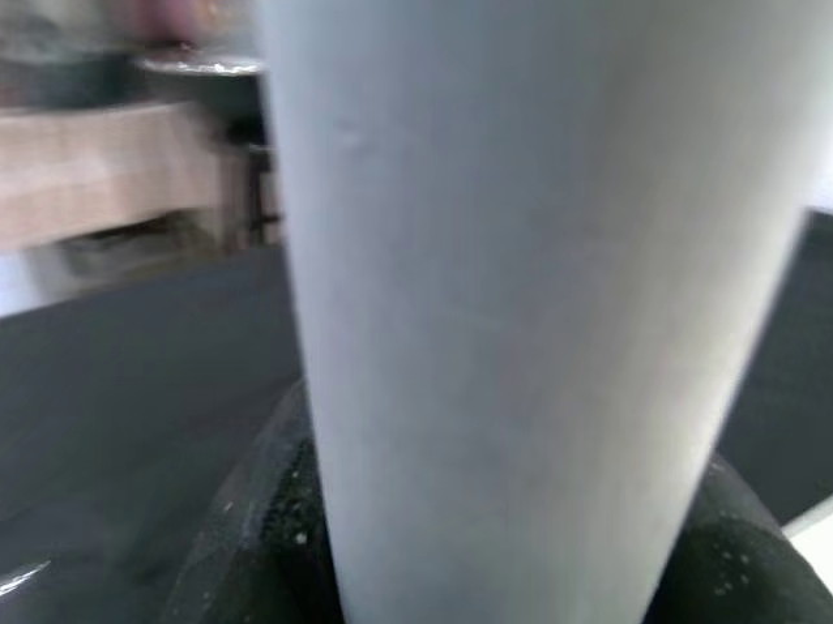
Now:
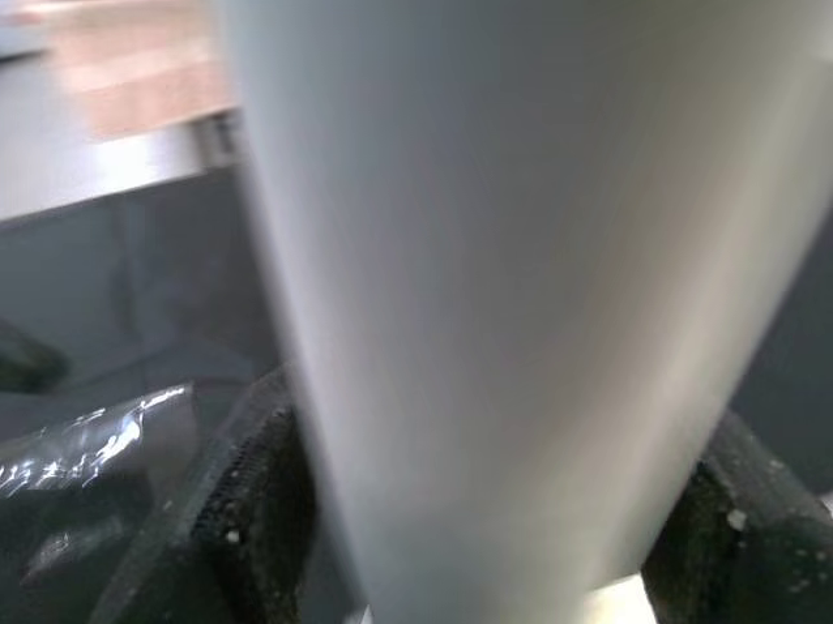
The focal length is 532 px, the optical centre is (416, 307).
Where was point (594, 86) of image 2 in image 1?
out of view
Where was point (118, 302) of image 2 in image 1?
out of view
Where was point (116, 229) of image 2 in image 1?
out of view
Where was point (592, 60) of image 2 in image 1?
out of view
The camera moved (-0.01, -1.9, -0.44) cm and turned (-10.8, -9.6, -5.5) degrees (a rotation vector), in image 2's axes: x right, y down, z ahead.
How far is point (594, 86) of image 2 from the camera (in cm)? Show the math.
In image 1: out of view, so can't triangulate
Depth by eye ≈ 4.3 cm
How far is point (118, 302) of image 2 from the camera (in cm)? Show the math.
In image 1: out of view, so can't triangulate
Depth by eye ≈ 30.3 cm
